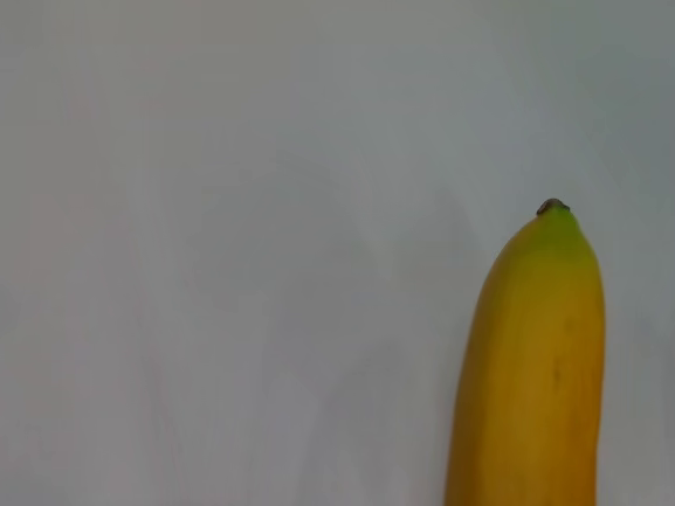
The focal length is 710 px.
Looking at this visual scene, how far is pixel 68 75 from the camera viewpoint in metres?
0.345

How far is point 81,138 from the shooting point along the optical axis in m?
0.322

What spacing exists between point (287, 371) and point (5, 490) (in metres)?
0.102

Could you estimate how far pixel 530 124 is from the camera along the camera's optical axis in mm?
321

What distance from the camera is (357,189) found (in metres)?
0.303

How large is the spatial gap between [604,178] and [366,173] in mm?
101

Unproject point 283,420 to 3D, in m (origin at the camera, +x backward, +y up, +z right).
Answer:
(-0.252, -0.059, -0.019)

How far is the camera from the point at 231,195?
0.302 metres

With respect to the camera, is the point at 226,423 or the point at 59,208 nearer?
the point at 226,423

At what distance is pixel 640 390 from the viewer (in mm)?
260

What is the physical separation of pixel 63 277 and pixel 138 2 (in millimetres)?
164

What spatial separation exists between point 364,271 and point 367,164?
2.13 inches

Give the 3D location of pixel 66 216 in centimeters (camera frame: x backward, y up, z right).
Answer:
(-29.9, 1.5, -11.3)

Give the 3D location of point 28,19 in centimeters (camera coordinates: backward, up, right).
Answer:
(-36.7, 11.9, -15.7)

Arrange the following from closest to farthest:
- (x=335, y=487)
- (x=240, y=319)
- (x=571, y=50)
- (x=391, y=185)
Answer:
(x=335, y=487) → (x=240, y=319) → (x=391, y=185) → (x=571, y=50)

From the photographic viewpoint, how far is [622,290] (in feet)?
0.916

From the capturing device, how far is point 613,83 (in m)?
0.336

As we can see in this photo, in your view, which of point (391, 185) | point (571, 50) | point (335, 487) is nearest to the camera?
point (335, 487)

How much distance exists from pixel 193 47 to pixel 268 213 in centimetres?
10.9

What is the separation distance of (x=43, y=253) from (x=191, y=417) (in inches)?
3.81

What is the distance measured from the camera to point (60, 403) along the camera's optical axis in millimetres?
258

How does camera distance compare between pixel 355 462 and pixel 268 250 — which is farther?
pixel 268 250

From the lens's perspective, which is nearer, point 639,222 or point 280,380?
point 280,380
